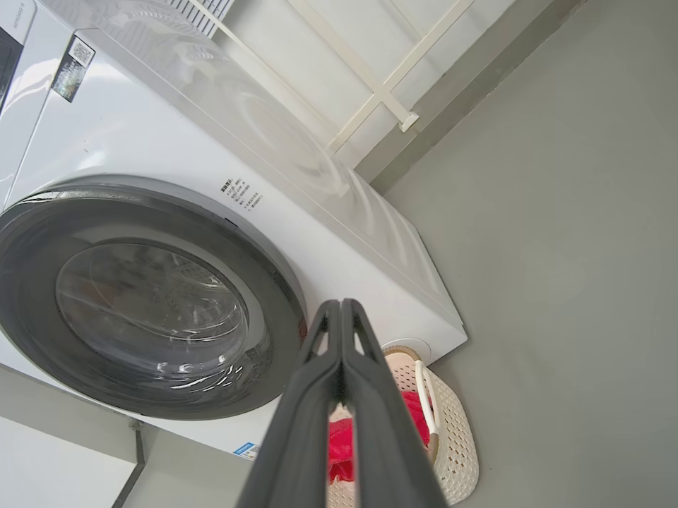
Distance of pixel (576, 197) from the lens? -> 61.4 cm
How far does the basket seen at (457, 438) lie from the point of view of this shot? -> 45.5 cm
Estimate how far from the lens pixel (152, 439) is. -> 175.3 cm
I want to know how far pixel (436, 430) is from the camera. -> 42.2 cm
